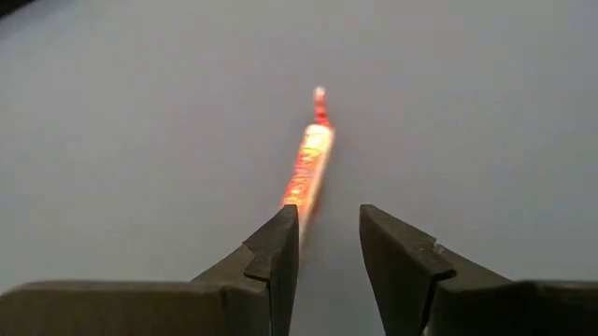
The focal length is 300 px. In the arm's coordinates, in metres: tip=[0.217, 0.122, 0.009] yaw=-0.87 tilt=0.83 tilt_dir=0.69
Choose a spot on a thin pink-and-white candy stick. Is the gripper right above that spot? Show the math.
Thin pink-and-white candy stick: at (310, 168)
Where the gripper would land: (325, 238)
Offset right in the image ~ -0.007 m
Offset up in the image ~ 0.028 m
Image right, in the arm's axes = (cos(yaw), sin(yaw)) = (cos(-0.87), sin(-0.87)) = (0.645, -0.764)
Image up, in the arm's axes = (-sin(yaw), cos(yaw)) = (0.764, 0.645)
Move = offset right * image right + offset up * image up = -0.007 * (0.645, -0.764) + 0.028 * (0.764, 0.645) = (0.017, 0.023) m
Goal = tip + move = (0.217, 0.122) + (0.017, 0.023) = (0.234, 0.145) m
Distance to move = sqrt(0.017**2 + 0.023**2) = 0.029 m
Lined up (within 0.02 m)? 0.029 >= 0.02, so no
